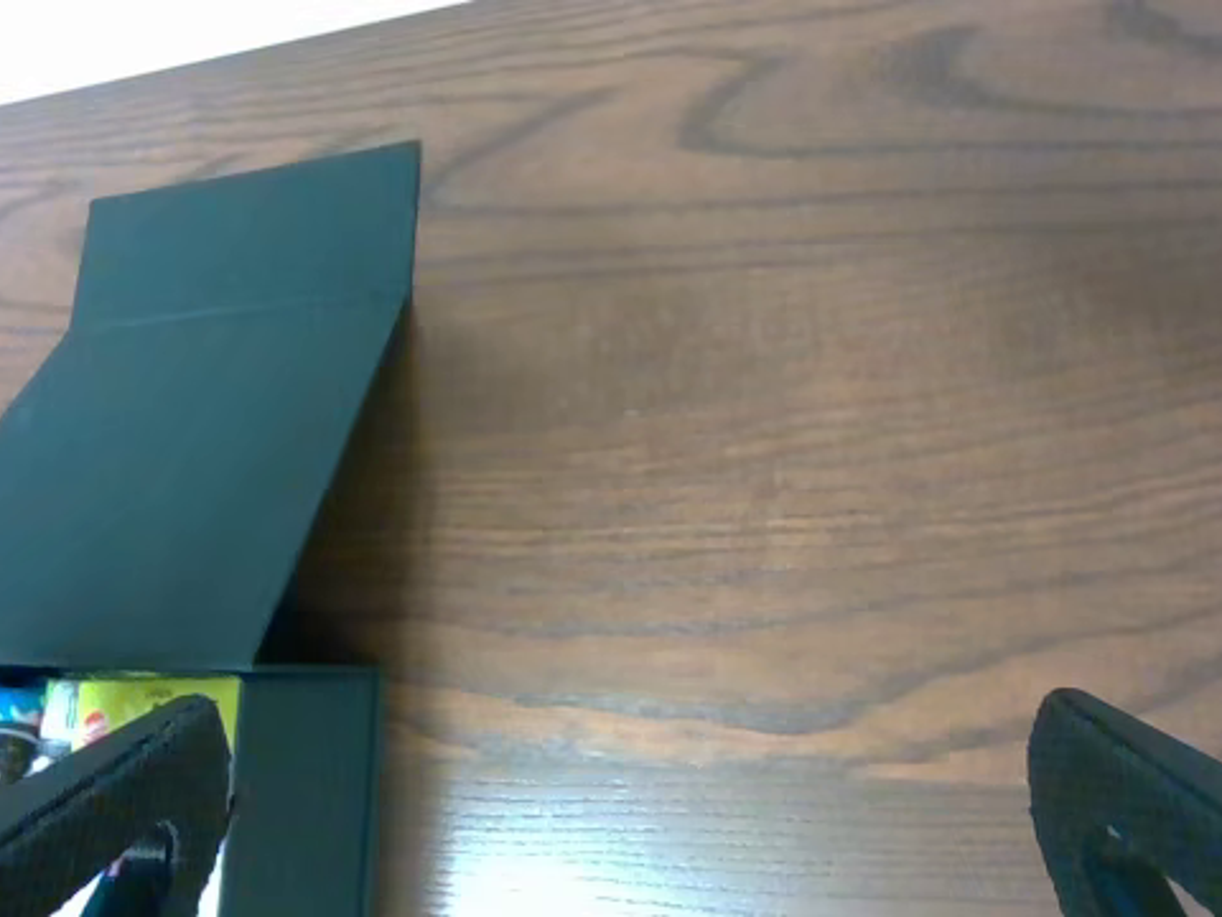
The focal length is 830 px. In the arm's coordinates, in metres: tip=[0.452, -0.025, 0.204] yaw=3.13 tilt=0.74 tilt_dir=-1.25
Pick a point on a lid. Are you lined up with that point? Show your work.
Lid: at (100, 548)
Going straight down, the gripper lands at: (784, 704)
Gap right in the picture ≈ -0.251 m
Gap up in the picture ≈ 0.053 m
Picture right, in the arm's axes = (cos(yaw), sin(yaw)) = (cos(3.13), sin(3.13)) = (-1.000, 0.012)
Picture up, in the arm's axes = (-sin(yaw), cos(yaw)) = (-0.012, -1.000)
Move = gap right × picture right + gap up × picture up = -0.251 × (-1.000, 0.012) + 0.053 × (-0.012, -1.000) = (0.250, -0.056) m
New position = tip + move = (0.452, -0.025) + (0.250, -0.056) = (0.702, -0.081) m
Distance to move = √(0.250² + (-0.056)²) = 0.256 m
Lined up (within 0.02 m)? 0.256 ≥ 0.02, so no
